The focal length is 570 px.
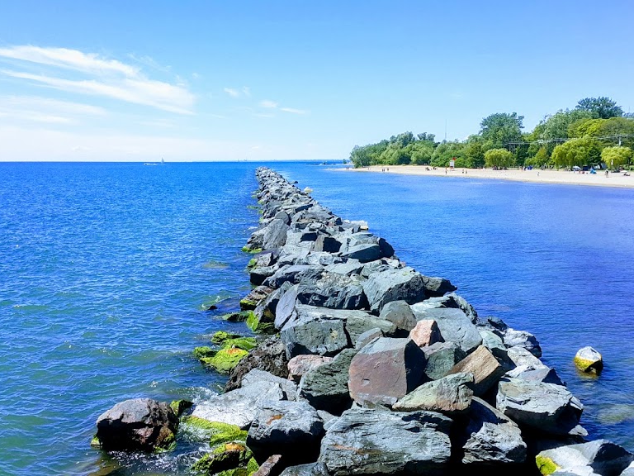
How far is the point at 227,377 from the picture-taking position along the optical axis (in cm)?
1393

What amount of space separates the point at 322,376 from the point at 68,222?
1787 inches

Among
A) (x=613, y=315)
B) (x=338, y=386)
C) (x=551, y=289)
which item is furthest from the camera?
(x=551, y=289)

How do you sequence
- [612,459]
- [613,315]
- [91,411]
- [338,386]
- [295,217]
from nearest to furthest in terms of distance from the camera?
[612,459] < [338,386] < [91,411] < [613,315] < [295,217]

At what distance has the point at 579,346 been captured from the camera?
15.7 meters

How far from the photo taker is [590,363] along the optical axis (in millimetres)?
13861

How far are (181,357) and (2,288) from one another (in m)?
12.8

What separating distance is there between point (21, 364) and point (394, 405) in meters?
10.9

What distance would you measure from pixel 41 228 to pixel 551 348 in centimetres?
4169

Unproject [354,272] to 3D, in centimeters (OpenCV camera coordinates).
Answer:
(125, 114, 1879)

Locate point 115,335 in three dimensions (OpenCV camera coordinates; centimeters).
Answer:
(-610, 297, 1747)

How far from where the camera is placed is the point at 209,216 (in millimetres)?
53090

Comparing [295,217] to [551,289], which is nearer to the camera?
[551,289]

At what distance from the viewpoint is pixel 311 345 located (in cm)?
1295

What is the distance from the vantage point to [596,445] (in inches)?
339

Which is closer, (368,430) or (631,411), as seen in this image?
(368,430)

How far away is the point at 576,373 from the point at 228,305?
11869 millimetres

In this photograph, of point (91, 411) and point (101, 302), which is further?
point (101, 302)

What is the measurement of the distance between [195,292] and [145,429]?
41.2 ft

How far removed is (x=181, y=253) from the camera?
3262 centimetres

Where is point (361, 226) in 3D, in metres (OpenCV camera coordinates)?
(2.94, -0.72, 36.89)

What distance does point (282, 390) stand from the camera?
11.4 m

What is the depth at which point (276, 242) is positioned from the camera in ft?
103
